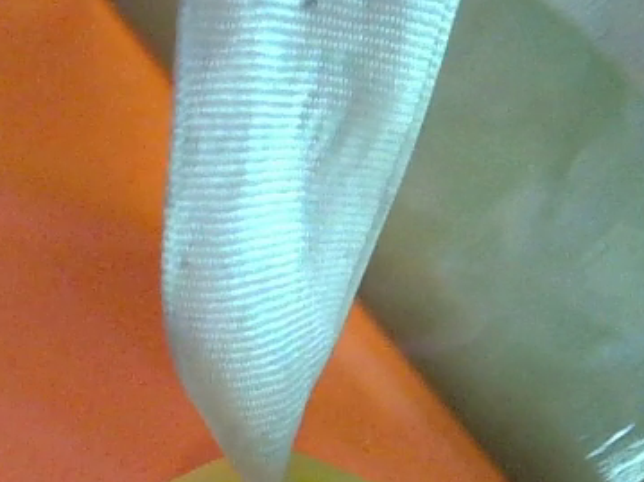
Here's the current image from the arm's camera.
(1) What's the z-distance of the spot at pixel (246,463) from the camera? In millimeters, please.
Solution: About 80 millimeters.
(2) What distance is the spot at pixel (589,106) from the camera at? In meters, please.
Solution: That's 0.103 meters.
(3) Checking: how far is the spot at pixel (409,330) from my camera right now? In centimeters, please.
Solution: Roughly 12.8 centimeters.
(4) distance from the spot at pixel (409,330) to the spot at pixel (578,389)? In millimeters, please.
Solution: Approximately 30 millimeters.
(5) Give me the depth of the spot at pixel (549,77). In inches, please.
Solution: That's 4.0 inches.
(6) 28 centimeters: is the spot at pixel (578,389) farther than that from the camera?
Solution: No
